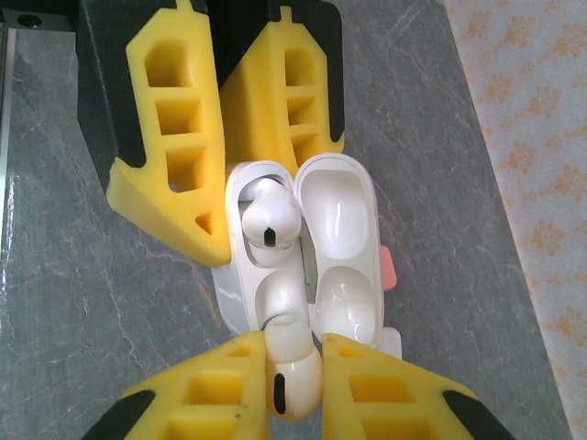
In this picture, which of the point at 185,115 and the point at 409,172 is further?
the point at 409,172

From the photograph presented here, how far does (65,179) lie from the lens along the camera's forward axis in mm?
359

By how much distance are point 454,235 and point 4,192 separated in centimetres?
56.7

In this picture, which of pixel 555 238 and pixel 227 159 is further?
pixel 555 238

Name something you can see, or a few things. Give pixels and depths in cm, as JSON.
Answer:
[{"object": "held earbud", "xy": [293, 374], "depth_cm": 8.0}, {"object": "seated earbud", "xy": [268, 220], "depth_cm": 8.7}]

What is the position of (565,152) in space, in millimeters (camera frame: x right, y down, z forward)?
(423, -102, 560)

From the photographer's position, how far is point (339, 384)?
0.07 meters

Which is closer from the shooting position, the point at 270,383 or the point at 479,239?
the point at 270,383

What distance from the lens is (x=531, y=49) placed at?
605mm

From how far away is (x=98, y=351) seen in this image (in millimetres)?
328

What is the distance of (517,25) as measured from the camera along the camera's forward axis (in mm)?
626

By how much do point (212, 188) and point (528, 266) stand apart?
0.67 meters

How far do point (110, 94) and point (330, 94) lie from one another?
0.202 ft

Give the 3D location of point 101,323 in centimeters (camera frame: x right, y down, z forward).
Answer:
(-18.5, 10.0, 33.6)

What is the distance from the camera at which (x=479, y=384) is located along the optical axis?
0.49 m

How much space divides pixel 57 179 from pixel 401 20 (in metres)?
0.62

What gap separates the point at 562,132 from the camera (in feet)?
1.85

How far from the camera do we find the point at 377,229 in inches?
3.84
